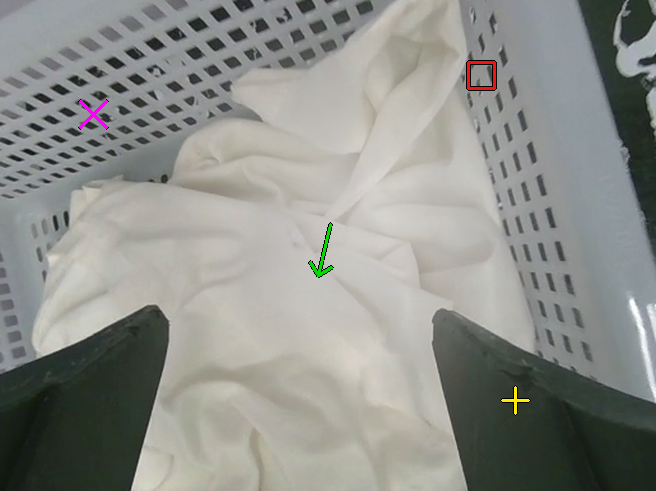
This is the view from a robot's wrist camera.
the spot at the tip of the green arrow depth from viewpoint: 207 millimeters.
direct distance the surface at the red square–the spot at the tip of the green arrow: 97 millimeters.
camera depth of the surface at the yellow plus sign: 93 millimeters.
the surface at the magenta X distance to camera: 238 millimeters.
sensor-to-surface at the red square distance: 172 millimeters.
